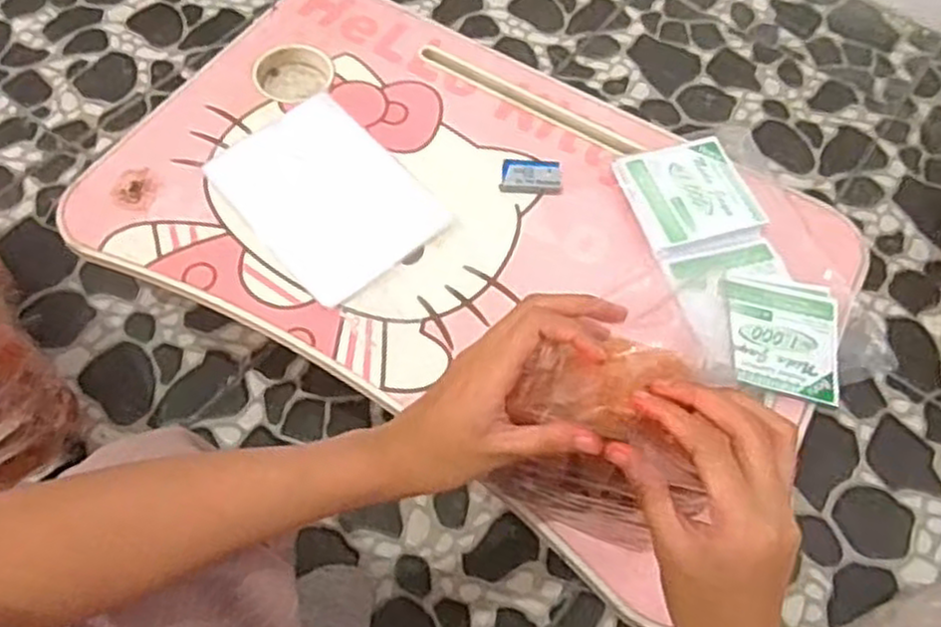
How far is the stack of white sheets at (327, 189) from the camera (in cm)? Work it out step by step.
Edges: (265, 125), (388, 272)
True size ~ 16.7 cm
Size in the image = sqrt((388 - 265)**2 + (272 - 125)**2) = 192 px
Focal length ~ 740 px
Depth = focal length * true size / size in the image = 740 * 16.7 / 192 = 64.4 cm
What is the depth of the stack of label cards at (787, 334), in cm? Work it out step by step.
Edges: (788, 282), (789, 398)
True size ~ 8.9 cm
Size in the image = sqrt((789 - 788)**2 + (398 - 282)**2) = 116 px
Depth = focal length * true size / size in the image = 740 * 8.9 / 116 = 56.8 cm
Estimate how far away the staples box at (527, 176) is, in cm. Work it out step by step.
Edges: (500, 174), (562, 179)
True size ~ 5.4 cm
Size in the image = sqrt((562 - 500)**2 + (179 - 174)**2) = 62 px
Depth = focal length * true size / size in the image = 740 * 5.4 / 62 = 64.5 cm
